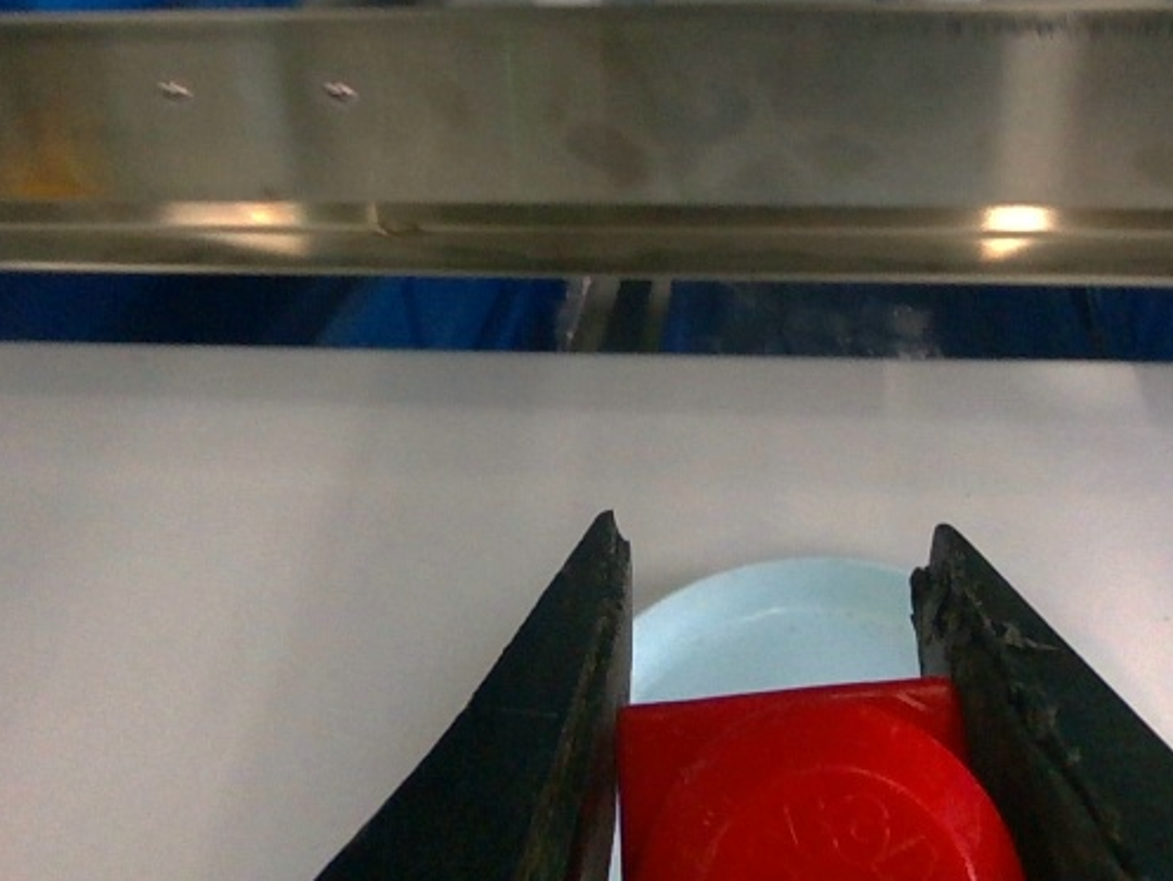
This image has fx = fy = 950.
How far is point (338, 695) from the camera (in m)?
0.327
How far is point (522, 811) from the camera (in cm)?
6.2
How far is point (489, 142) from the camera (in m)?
0.315
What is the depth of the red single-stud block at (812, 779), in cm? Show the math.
Physical size ≈ 2.7 cm
Edge pixels: (619, 779), (973, 779)
Size in the image = 973 - 619 = 354 px
Distance from the camera = focal length · physical size / size in the image = 950 · 2.7 / 354 = 7.2 cm
